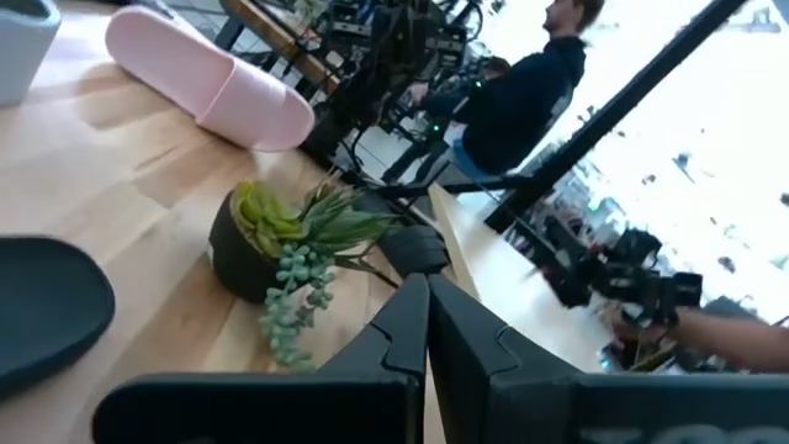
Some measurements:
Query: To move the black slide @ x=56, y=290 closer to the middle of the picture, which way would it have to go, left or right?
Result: Right.
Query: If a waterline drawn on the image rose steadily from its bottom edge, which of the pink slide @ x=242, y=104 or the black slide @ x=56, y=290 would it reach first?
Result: The black slide.
